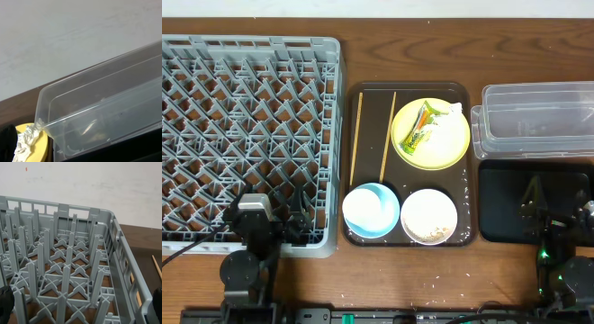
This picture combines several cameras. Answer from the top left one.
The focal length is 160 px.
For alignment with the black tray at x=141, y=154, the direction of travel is right.
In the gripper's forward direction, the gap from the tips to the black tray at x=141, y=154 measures 0.11 m.
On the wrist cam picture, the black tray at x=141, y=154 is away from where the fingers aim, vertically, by 0.14 m down.
